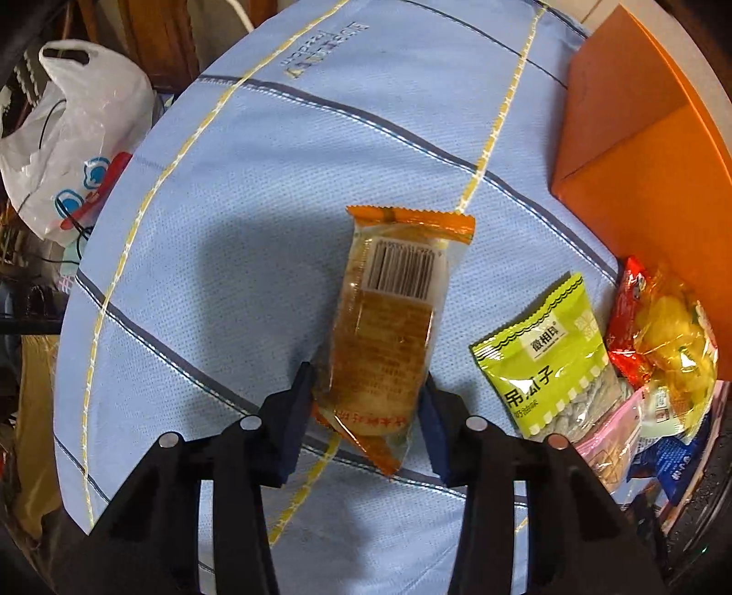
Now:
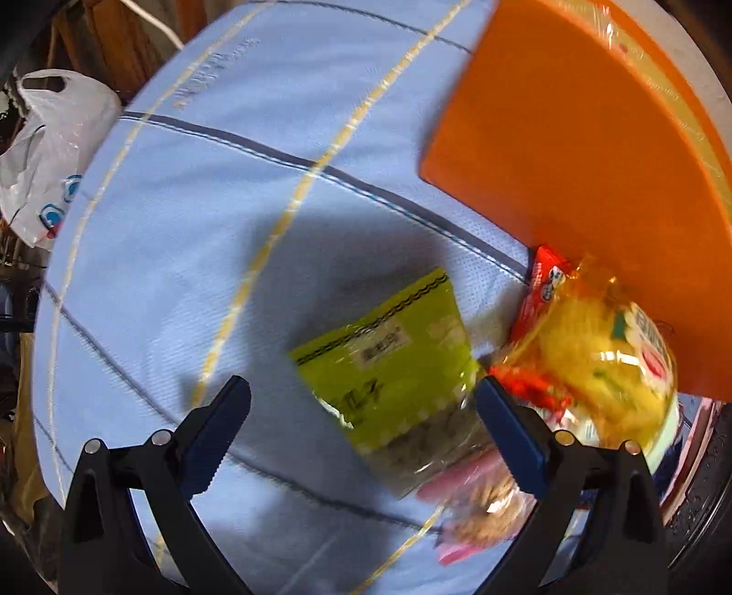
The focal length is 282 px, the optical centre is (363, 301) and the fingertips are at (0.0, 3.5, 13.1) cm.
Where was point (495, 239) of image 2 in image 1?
[599, 250]
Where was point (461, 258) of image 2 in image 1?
[581, 264]
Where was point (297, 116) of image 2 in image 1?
[433, 112]
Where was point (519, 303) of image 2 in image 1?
[613, 302]
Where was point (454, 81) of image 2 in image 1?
[556, 108]
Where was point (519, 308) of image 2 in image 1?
[614, 306]
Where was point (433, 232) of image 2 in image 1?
[565, 242]
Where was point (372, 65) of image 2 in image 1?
[486, 78]
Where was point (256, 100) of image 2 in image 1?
[381, 86]
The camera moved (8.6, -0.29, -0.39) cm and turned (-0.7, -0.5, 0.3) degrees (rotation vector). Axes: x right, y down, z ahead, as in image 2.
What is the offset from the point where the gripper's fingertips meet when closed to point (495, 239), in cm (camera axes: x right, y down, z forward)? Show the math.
In image 1: (599, 250)
Lens distortion: too large to triangulate
Estimated depth ≈ 13.9 cm
Right of the camera ≈ 7.2 cm
Down from the camera ≈ -3.4 cm
Offset = (right, down, depth) − fingertips = (7.2, -3.4, 13.9) − (0.0, 3.5, 13.1) = (7.2, -6.9, 0.8) cm
Between the fingers? no
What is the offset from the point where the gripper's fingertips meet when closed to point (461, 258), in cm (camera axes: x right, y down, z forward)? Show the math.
In image 1: (581, 264)
Lens distortion: too large to triangulate
Estimated depth ≈ 13.8 cm
Right of the camera ≈ 5.1 cm
Down from the camera ≈ -2.2 cm
Offset = (right, down, depth) − fingertips = (5.1, -2.2, 13.8) − (0.0, 3.5, 13.1) = (5.1, -5.7, 0.7) cm
Between the fingers? no
